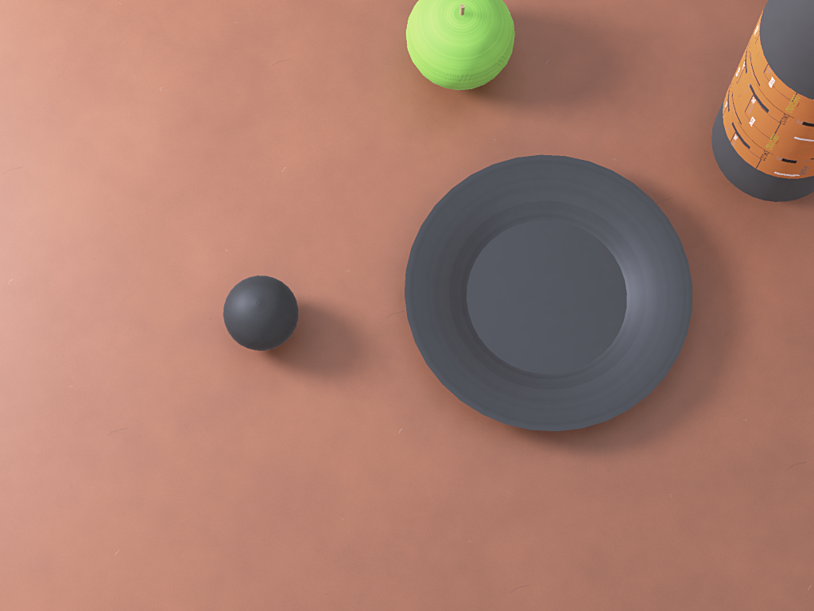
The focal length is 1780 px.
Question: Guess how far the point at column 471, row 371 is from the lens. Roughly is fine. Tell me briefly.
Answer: 1011 millimeters from the camera.

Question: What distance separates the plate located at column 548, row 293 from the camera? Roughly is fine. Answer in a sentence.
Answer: That's 1032 millimeters.

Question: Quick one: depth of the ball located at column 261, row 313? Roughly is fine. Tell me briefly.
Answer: 989 millimeters, roughly.

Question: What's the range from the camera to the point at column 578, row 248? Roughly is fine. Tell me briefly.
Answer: Approximately 1039 millimeters.

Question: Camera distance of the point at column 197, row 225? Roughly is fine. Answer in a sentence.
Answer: I'd say 1047 millimeters.

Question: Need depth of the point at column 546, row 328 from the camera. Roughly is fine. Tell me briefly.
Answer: Approximately 1026 millimeters.

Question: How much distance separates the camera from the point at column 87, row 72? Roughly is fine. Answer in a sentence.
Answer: That's 1074 millimeters.

